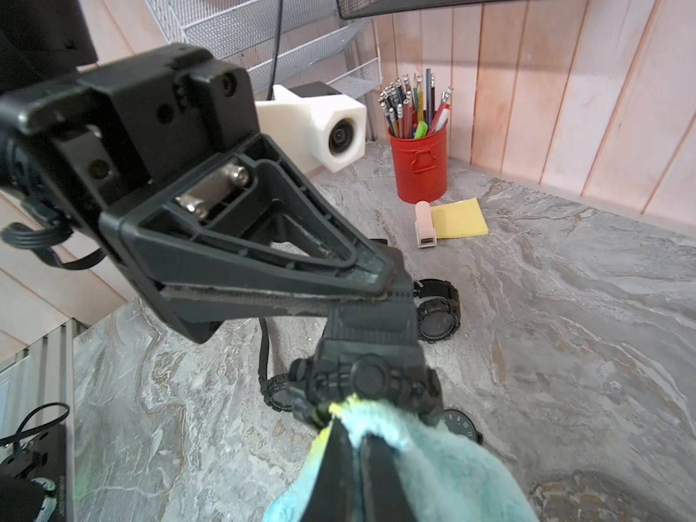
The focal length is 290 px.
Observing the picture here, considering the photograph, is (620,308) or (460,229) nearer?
(620,308)

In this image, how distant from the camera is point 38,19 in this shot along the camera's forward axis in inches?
4.27

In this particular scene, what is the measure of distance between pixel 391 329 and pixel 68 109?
0.369 ft

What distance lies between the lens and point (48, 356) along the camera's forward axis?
505 millimetres

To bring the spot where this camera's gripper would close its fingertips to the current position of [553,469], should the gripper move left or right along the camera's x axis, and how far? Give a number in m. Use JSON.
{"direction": "right", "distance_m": 0.166}

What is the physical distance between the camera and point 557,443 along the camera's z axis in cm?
25.2

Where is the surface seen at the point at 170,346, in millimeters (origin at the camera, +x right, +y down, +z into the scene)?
(-264, 118, 447)

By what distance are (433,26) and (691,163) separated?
43.0cm

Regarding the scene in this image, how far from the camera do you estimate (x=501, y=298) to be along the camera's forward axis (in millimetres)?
358

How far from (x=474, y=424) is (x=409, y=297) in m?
0.25

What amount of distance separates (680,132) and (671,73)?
0.07 metres

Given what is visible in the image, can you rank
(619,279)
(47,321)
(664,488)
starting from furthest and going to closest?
(47,321), (619,279), (664,488)

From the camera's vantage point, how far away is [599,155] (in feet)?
1.36

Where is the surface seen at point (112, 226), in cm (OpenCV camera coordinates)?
(-7.4, -1.0, 9.4)

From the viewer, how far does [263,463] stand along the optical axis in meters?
0.31

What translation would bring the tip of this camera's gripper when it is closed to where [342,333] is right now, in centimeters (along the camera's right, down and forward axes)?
(-1.0, -2.8, 0.2)

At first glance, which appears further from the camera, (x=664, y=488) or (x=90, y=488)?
(x=90, y=488)

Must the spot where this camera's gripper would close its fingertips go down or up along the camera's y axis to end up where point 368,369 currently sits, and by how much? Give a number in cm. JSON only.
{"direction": "up", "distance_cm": 1.9}

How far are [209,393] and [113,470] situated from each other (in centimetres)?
11.7

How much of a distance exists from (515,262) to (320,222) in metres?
0.36

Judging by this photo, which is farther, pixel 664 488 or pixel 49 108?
pixel 664 488

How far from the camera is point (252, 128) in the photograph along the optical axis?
123mm

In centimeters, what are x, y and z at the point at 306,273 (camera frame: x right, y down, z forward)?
(-1.4, 0.4, 9.9)

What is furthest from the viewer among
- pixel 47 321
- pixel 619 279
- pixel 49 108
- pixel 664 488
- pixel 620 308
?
pixel 47 321

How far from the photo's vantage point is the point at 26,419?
1.281 ft

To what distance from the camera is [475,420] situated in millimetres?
282

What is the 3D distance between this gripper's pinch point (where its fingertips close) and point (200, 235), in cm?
8.1
